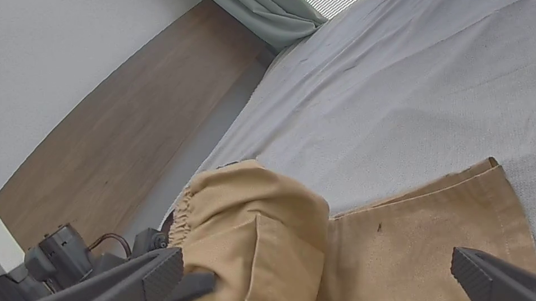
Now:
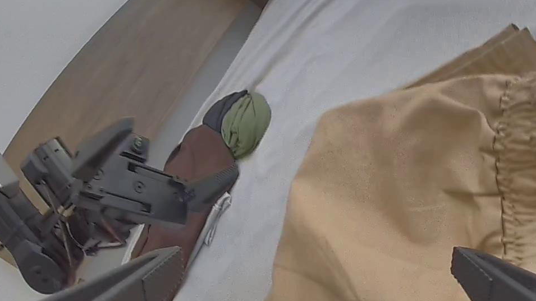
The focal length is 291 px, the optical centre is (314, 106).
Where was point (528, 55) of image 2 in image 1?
[499, 191]
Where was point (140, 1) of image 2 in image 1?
[148, 53]
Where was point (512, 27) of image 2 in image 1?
[490, 160]
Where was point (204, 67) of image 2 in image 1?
[205, 123]
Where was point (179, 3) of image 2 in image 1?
[186, 58]
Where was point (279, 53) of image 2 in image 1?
[280, 126]
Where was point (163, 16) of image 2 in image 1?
[170, 70]
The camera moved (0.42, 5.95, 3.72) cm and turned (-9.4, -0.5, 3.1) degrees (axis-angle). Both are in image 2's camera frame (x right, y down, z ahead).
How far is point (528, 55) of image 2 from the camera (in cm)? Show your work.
Match in image 1: (499, 191)
Lens distortion: too large to triangulate
Estimated depth ≈ 16.6 cm
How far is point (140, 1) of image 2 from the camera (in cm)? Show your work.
Match in image 1: (148, 53)
Lens distortion: too large to triangulate
Estimated depth ≈ 100.6 cm
